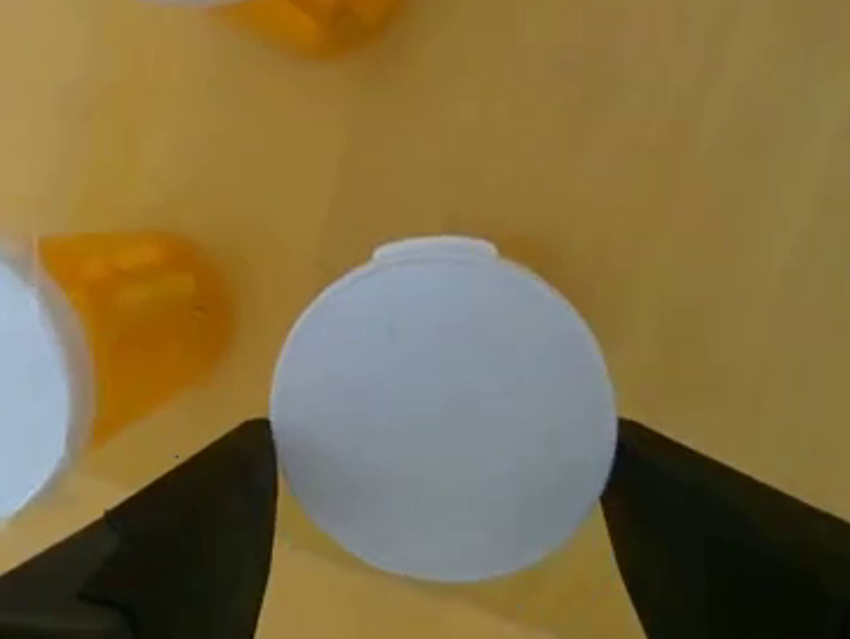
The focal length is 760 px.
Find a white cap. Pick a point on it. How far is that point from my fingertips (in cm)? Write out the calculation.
Where the fingertips would meet: at (443, 458), depth ~ 11.0 cm
White cap: at (442, 384), depth ~ 9.6 cm
Ahead = object depth - fingertip depth = 9.6 - 11.0 = -1.4 cm
Right of the fingertips ~ -0.1 cm
Down from the fingertips ~ -1.2 cm
Total distance = sqrt(ahead**2 + right**2 + down**2) = sqrt((-1.4)**2 + (-0.1)**2 + (-1.2)**2) = 1.8 cm
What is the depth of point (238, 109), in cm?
16.5
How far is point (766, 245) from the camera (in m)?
0.149
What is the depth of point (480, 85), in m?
0.155
